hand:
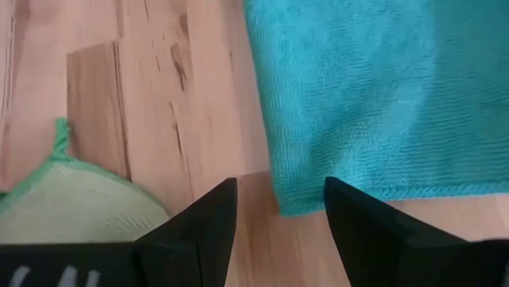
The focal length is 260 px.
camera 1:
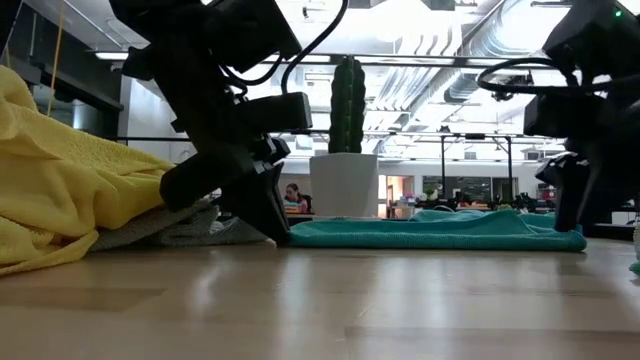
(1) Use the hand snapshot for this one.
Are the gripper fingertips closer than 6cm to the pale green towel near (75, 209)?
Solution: no
